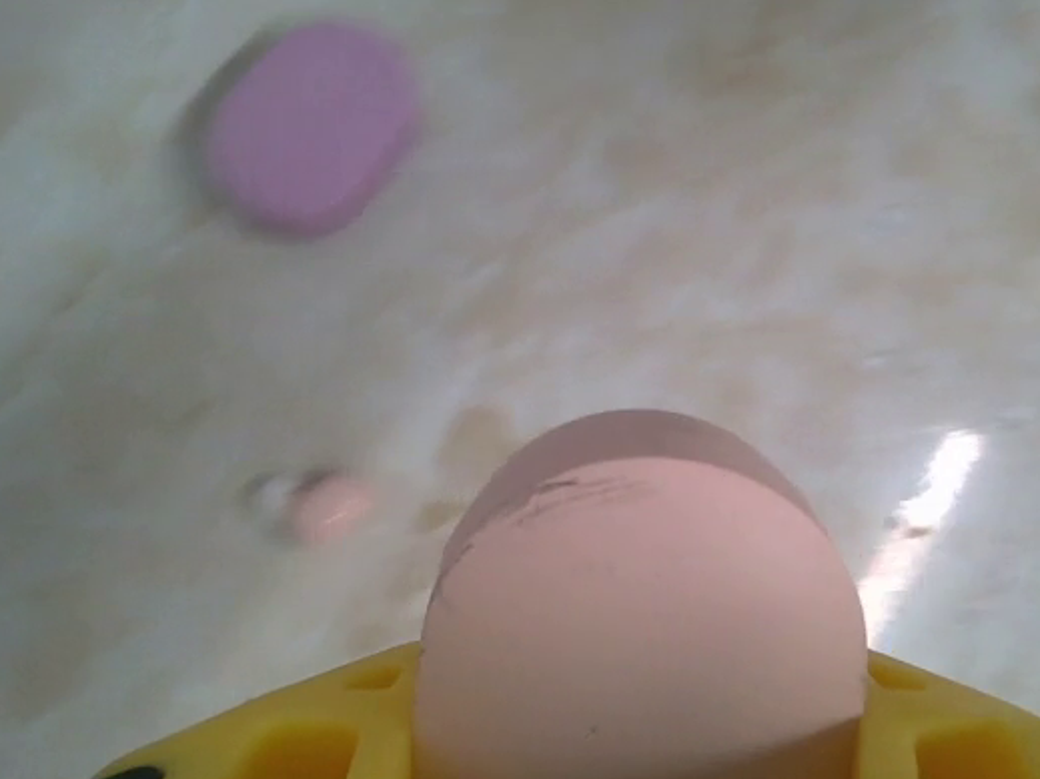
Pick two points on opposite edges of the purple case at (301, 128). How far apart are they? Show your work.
Physical size: about 6.0 cm
Opposite edges: (234, 207), (381, 37)
Size in pixels = sqrt((381 - 234)^2 + (207 - 37)^2) = 225 px
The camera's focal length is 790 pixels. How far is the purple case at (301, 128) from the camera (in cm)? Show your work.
Distance = focal length * physical size / size in pixels = 790 * 6.0 / 225 = 21.1 cm
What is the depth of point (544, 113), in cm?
24.3
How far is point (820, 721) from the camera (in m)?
0.07
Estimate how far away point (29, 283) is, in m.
0.20
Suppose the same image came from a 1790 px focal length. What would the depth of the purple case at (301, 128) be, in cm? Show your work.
Distance = focal length * physical size / size in pixels = 1790 * 6.0 / 225 = 47.7 cm
